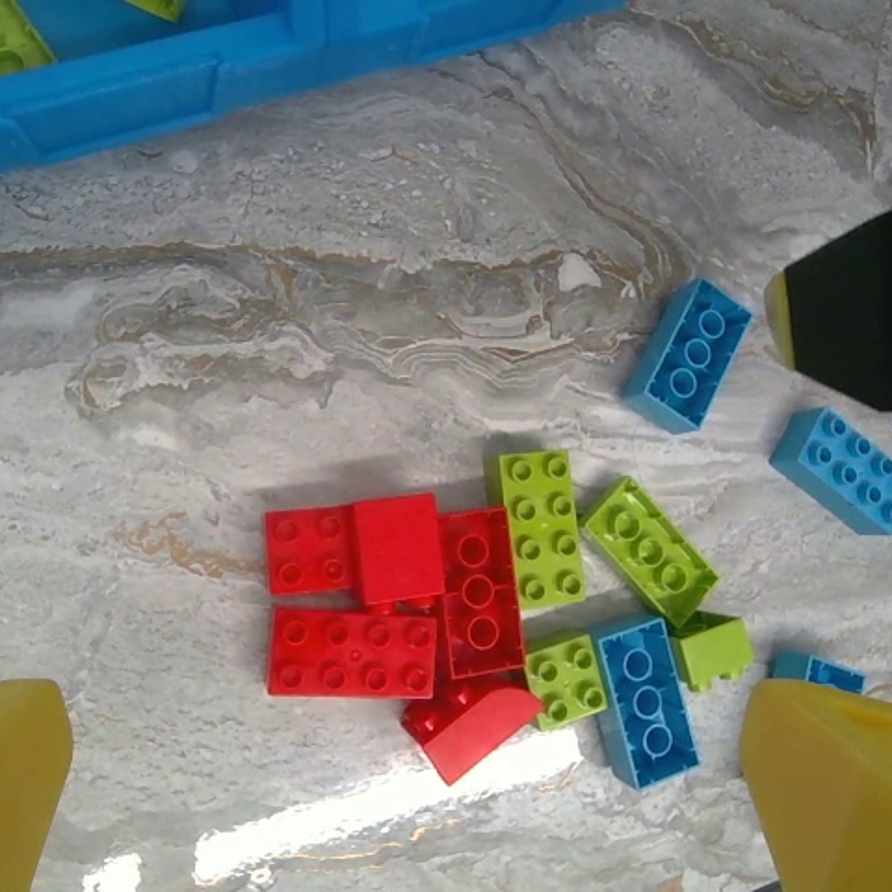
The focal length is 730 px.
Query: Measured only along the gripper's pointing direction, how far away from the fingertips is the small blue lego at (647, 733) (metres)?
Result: 0.157 metres
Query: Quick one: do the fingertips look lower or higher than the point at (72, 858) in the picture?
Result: Higher
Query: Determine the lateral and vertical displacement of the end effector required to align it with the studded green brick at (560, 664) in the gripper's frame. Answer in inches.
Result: 2.5 inches right, 5.3 inches down
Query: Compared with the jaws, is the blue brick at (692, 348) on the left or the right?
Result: Right
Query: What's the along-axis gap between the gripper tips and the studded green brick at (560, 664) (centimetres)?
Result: 16.1 centimetres
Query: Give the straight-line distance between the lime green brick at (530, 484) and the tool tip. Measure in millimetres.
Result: 216 millimetres
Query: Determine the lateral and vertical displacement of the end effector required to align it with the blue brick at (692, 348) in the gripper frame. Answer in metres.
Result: 0.131 metres right, 0.030 metres down
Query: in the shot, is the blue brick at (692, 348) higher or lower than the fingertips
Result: Higher
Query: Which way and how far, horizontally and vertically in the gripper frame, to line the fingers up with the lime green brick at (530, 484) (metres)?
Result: 0.053 metres right, 0.072 metres down
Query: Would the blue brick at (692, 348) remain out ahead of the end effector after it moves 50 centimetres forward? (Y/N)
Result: N
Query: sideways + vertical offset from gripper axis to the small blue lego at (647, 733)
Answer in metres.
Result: 0.104 metres right, 0.170 metres down
